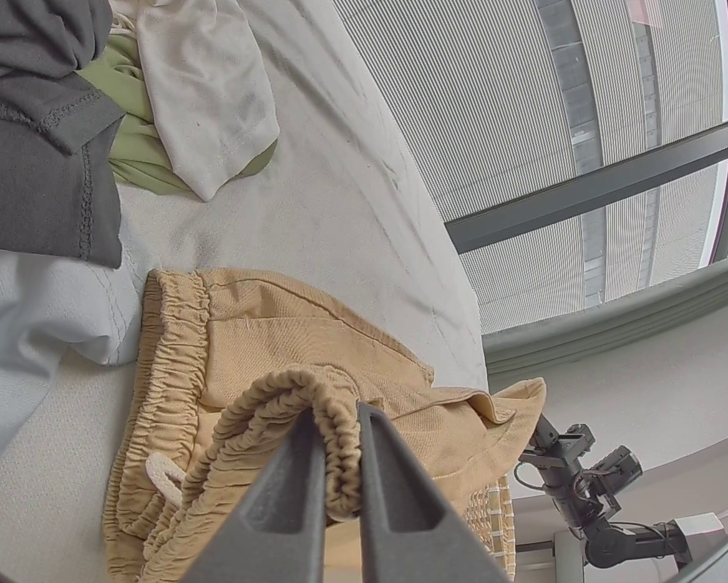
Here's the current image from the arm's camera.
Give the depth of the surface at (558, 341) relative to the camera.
174.4 cm
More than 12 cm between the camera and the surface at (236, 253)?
Yep
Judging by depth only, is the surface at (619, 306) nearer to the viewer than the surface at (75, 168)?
Nope
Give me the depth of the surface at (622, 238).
141.0 cm
